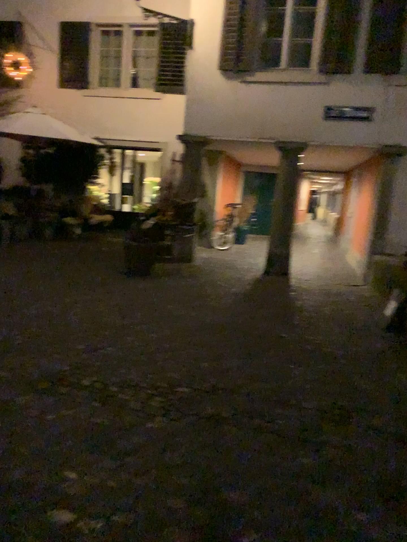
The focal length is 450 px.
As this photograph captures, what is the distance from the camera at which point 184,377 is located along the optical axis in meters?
3.22

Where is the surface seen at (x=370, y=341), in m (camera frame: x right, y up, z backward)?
(1.72, -0.78, -4.58)

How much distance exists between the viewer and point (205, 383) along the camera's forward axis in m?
3.16

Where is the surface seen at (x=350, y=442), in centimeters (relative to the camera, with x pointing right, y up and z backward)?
(85, -102, -258)

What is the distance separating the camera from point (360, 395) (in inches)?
128

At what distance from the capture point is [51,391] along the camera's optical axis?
274cm

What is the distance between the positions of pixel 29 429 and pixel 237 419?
117cm

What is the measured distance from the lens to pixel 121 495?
1.91 meters

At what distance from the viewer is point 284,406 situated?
9.66 feet

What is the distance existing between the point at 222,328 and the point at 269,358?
0.77 m

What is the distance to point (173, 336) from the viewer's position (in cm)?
405

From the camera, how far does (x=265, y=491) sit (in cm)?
205

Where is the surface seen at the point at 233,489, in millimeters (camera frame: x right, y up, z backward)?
(139, -1020, -2037)

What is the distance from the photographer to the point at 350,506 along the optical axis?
202 cm

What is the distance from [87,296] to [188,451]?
301 centimetres

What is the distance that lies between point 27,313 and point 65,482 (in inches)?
98.5

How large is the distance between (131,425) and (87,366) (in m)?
0.84
